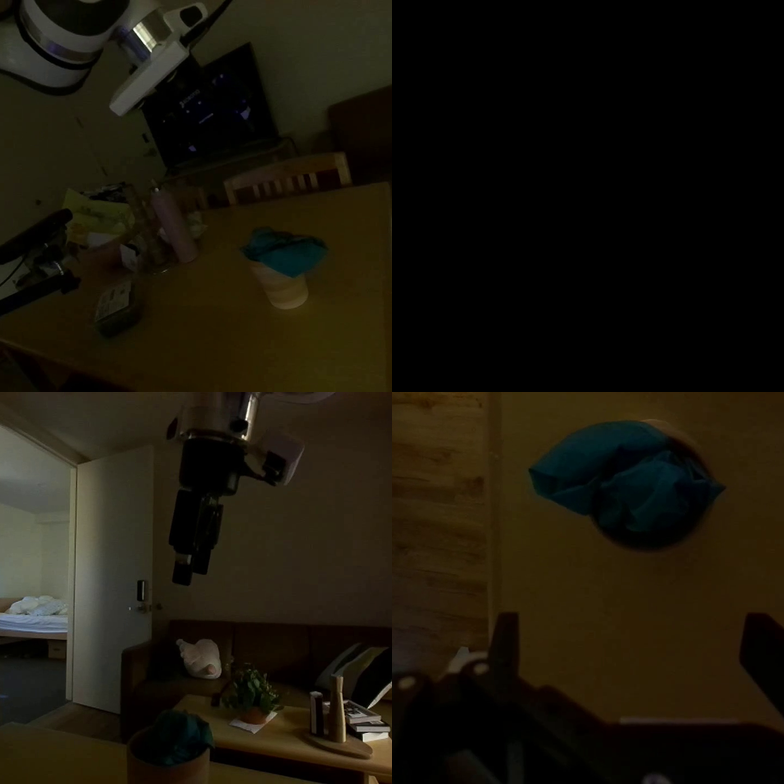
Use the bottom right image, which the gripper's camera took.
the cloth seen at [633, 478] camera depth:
31.1 cm.
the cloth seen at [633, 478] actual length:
12.9 cm.
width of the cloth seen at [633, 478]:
9.1 cm.
